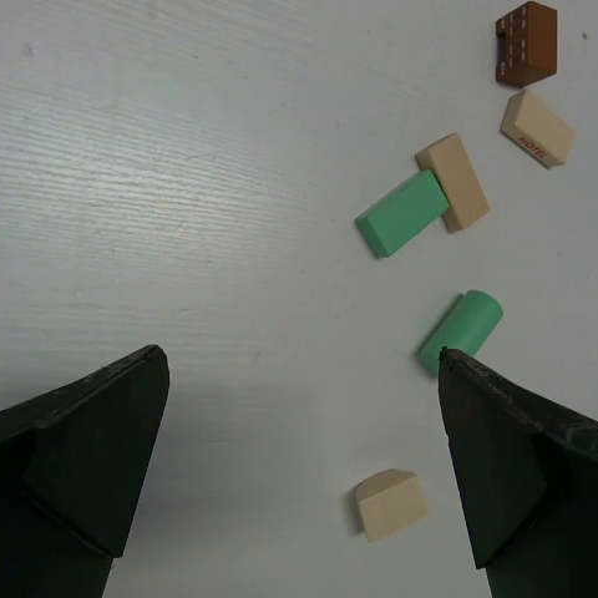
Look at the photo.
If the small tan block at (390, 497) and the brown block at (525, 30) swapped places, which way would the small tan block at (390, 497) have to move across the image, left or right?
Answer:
Right
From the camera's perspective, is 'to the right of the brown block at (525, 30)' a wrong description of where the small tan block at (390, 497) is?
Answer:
Yes
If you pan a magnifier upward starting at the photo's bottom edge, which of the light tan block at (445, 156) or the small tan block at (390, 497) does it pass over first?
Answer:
The small tan block
